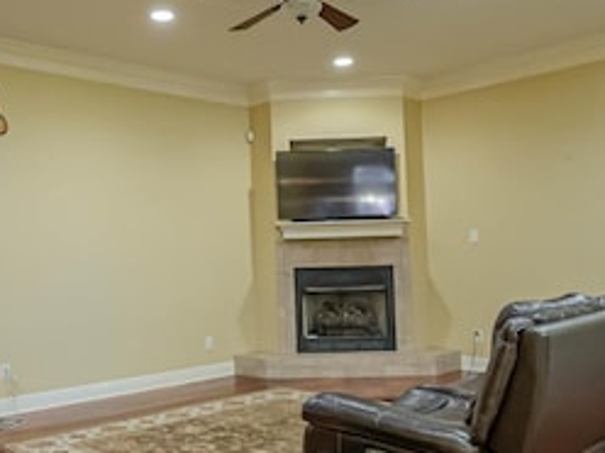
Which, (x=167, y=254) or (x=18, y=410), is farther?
(x=167, y=254)

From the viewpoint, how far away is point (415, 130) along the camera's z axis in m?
7.39

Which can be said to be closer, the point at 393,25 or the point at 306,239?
the point at 393,25

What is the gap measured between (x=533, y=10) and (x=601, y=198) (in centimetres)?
177

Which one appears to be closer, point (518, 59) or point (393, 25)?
point (393, 25)

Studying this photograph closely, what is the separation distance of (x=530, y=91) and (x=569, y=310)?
14.6 feet

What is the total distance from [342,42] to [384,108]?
1.36 metres

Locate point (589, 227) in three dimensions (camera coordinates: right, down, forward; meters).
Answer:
(2.43, 0.01, 6.28)

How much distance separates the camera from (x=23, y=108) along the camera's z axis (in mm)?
5555

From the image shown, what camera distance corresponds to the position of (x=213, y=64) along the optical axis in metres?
6.38

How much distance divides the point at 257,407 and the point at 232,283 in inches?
76.2

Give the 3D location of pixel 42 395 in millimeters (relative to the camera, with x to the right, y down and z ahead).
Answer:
(-2097, 1362, 5483)

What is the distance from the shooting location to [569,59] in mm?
6372

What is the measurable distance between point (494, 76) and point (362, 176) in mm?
1549

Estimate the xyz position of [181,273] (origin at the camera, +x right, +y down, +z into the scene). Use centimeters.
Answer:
(-117, 46, 664)

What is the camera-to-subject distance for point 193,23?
5.27m

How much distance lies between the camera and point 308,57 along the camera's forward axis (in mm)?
6321

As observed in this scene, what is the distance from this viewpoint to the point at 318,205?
6.96 metres

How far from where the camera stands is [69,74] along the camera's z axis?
231 inches

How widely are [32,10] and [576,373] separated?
166 inches

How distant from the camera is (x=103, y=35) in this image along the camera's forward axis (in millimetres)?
5429
